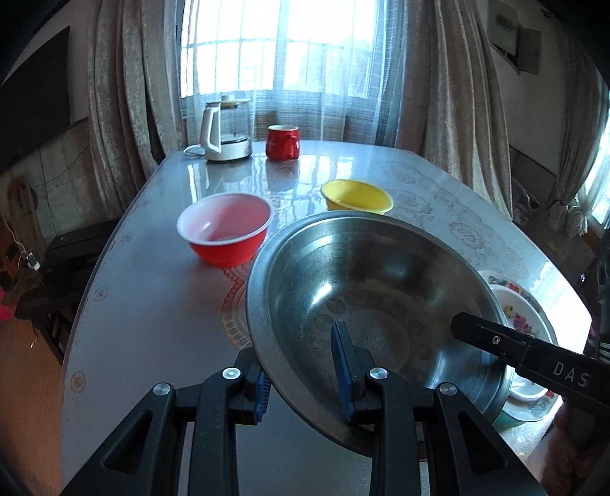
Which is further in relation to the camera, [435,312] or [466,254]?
[466,254]

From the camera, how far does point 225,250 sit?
228 millimetres

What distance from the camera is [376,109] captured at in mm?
965

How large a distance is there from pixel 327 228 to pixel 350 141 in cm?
110.9

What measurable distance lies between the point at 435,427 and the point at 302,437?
0.413ft

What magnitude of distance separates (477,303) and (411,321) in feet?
0.19

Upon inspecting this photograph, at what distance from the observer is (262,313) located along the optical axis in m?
0.10

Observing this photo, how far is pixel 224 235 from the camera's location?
0.31m

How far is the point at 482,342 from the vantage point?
0.360 ft

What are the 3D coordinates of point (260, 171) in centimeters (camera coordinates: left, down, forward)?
(9.7, -21.8, 50.5)

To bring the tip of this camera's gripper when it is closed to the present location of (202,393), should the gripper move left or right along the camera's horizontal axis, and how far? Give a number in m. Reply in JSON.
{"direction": "left", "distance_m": 0.034}

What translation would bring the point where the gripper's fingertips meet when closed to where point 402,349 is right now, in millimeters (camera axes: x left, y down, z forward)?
(-76, 29, 29)

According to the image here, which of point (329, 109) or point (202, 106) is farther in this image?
point (329, 109)

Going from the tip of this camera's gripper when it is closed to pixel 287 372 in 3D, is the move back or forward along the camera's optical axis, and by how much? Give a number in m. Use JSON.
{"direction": "back", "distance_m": 0.047}

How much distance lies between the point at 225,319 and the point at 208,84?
135.2cm

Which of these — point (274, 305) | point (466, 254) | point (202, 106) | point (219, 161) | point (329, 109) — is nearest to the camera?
point (274, 305)

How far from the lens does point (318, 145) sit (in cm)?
72.4

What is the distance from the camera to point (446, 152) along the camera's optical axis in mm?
859

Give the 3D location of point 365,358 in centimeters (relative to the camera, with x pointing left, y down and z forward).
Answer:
(-2.6, 3.9, 9.1)

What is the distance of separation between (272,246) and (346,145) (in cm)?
77.5

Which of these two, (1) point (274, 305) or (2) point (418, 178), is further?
(2) point (418, 178)

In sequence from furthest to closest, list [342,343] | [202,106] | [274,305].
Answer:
[202,106] → [274,305] → [342,343]

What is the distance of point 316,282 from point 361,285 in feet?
0.13

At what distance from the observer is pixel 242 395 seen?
7.3 cm

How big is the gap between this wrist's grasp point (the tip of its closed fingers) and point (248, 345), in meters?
0.10

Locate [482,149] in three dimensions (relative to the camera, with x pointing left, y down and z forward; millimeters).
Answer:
(-1015, -662, 911)

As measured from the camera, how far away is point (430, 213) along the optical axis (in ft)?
1.41
